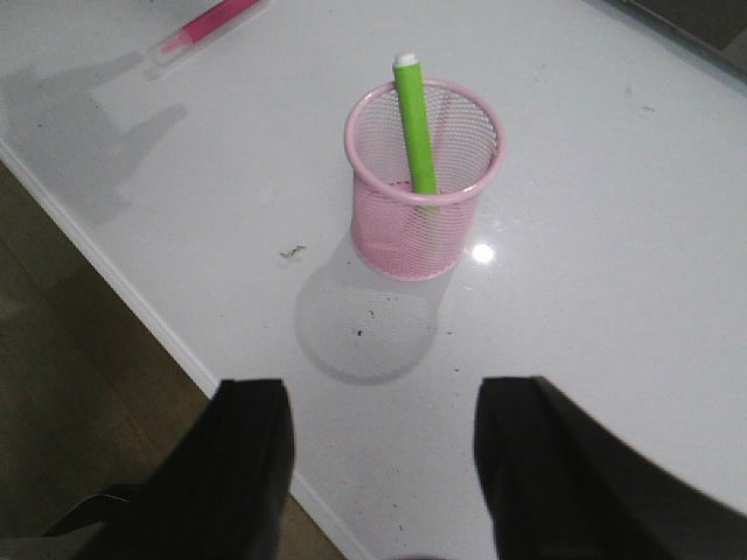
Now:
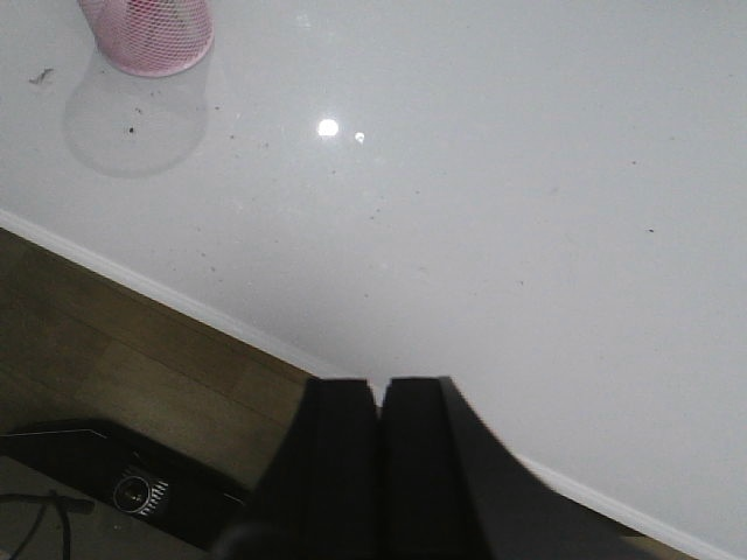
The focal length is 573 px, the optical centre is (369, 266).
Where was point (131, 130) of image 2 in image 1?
[359, 332]
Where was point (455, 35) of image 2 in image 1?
[726, 319]
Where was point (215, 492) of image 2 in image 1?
out of view
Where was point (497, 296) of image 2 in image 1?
out of view
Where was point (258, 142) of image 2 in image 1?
hidden
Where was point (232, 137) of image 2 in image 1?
[456, 368]
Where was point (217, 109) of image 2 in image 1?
[447, 331]
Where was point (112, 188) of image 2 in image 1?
[324, 389]
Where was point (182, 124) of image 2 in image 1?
[409, 338]
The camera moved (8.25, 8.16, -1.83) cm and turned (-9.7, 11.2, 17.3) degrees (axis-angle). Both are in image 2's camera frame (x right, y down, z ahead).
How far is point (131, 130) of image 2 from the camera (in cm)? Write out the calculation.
In image 1: (359, 332)
Lens distortion: small
With the camera's turn undone = (359, 332) rotated by (9.7, -11.2, -17.3) degrees = (253, 253)
Shift in y = 253 - 130 = 123 px
Pixels from centre = 253 - 266 = -13 px
Depth = (focal length * move down - pixels from centre * move ahead) / shift = (573 * 8.16 - (-13) * (-1.83)) / 123 = (4675.68 - 23.79) / 123 = 4651.89 / 123 = 37.8 cm
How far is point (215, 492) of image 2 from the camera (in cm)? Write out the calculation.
In image 1: out of view, so can't triangulate
Depth by eye ~ 99.3 cm
